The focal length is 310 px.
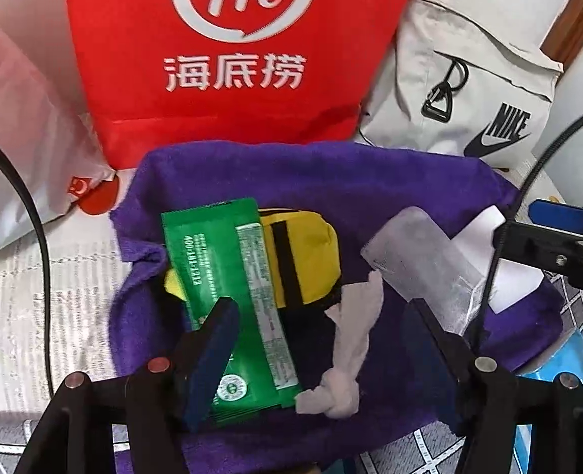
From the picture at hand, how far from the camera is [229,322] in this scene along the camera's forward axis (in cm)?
10.9

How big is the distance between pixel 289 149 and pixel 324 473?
0.231 m

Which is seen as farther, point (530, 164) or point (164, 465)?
point (530, 164)

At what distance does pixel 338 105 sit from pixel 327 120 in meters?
0.016

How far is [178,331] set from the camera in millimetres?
170

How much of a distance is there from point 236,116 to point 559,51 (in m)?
0.643

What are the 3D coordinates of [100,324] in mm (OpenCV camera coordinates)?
(-130, 60, 174)

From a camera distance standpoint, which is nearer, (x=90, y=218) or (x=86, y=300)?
(x=86, y=300)

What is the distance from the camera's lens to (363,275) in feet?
0.735

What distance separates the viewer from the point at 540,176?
39.1cm

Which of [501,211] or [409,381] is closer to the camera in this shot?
[409,381]

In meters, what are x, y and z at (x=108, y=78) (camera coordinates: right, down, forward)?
(-0.127, -0.104, 0.162)

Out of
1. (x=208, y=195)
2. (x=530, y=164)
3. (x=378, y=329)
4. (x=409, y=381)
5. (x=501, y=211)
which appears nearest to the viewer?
(x=409, y=381)

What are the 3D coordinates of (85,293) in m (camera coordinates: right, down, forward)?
(-0.147, 0.041, 0.181)

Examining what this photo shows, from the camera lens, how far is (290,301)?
0.180 meters

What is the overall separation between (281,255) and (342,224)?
69 millimetres

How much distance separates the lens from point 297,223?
0.205m

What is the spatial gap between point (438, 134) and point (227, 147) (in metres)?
0.197

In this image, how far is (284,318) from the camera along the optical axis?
17.9 cm

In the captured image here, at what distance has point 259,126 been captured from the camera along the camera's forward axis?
0.231 m

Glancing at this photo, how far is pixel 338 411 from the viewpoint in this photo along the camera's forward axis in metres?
0.148

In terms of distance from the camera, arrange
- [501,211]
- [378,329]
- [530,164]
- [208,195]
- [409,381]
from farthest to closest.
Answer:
[530,164] > [501,211] > [208,195] > [378,329] > [409,381]

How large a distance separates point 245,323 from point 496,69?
32.6 cm
